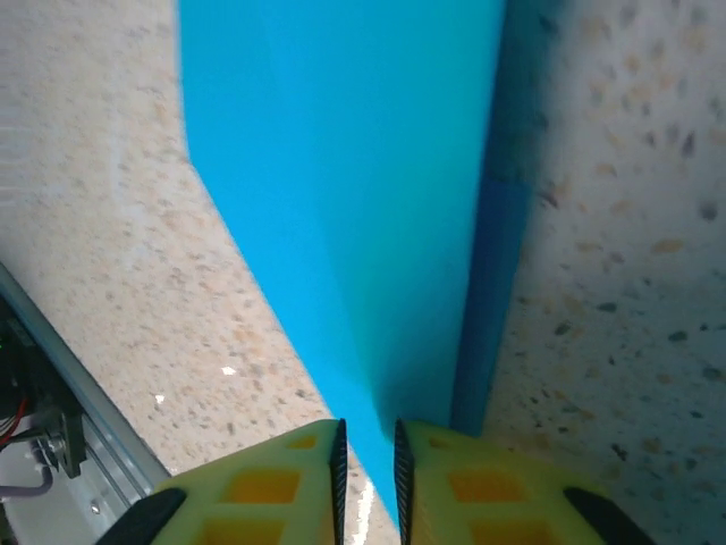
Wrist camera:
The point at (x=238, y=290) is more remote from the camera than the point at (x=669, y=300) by 2.8 inches.
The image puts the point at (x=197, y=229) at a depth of 5.7 inches.
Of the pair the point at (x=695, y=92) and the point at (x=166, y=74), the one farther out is the point at (x=166, y=74).
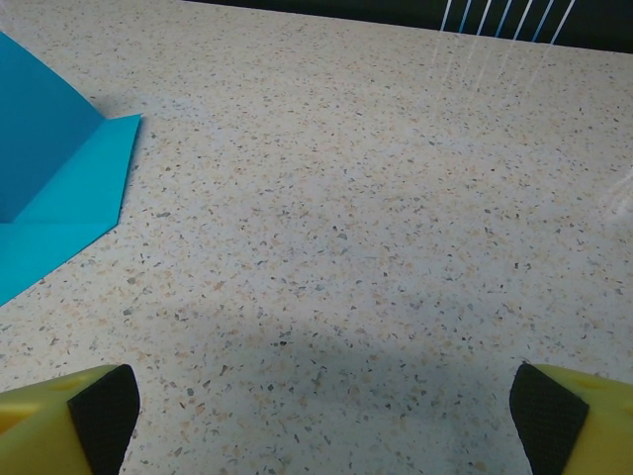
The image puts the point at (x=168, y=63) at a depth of 12.6 inches.
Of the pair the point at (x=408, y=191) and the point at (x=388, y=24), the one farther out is the point at (x=388, y=24).
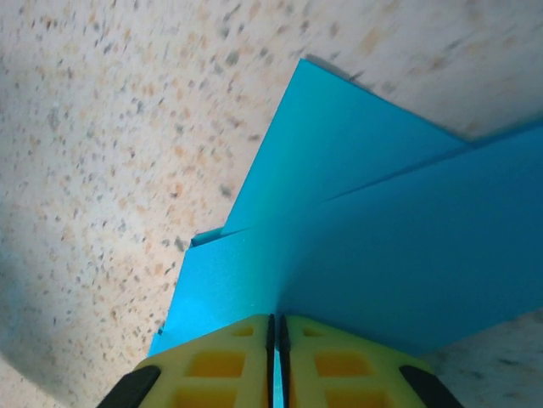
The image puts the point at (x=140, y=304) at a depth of 4.9 inches.
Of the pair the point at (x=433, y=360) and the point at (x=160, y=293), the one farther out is the point at (x=160, y=293).
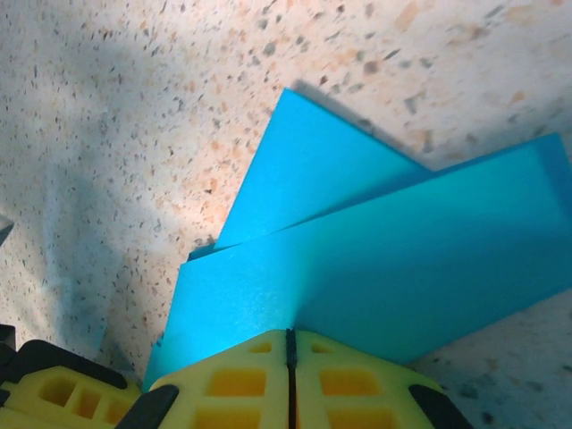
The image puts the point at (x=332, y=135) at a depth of 3.2 inches.
